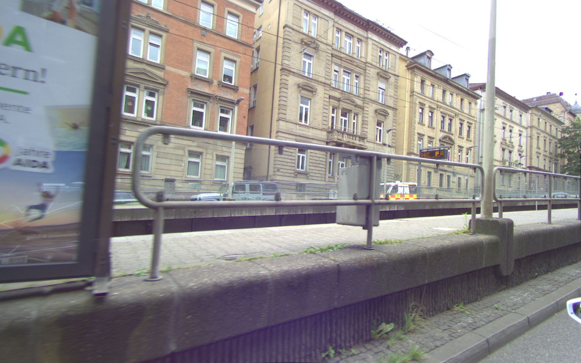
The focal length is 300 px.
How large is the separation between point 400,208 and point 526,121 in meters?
52.7

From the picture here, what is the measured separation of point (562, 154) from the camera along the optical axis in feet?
184

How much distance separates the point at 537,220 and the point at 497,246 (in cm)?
253

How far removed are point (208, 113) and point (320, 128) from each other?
1008 cm

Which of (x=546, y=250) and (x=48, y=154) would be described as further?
(x=546, y=250)

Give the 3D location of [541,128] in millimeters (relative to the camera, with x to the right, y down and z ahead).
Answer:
(46323, -9948, 55511)

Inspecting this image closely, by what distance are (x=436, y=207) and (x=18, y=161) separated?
65.7 ft

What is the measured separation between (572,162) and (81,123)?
74.0 meters

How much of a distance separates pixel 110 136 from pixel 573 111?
90.6 meters

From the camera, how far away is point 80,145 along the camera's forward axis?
154 centimetres

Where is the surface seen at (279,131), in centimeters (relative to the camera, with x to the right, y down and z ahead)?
(-105, -407, 2404)

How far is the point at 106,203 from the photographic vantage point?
1.60 m

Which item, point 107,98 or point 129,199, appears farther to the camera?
point 129,199

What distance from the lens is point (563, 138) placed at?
2213 inches

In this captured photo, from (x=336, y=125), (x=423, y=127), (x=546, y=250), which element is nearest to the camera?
(x=546, y=250)

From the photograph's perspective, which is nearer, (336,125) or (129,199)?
(129,199)

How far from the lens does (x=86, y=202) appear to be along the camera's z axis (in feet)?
5.17

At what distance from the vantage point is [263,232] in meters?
11.7

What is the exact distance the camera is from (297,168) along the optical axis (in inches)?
972

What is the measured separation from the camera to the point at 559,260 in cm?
546

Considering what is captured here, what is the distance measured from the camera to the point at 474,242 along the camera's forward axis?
3492mm

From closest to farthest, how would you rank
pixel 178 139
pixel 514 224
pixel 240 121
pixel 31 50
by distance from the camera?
pixel 31 50 → pixel 514 224 → pixel 178 139 → pixel 240 121

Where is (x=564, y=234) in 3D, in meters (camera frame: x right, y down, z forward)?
(4.90, 0.89, 5.38)
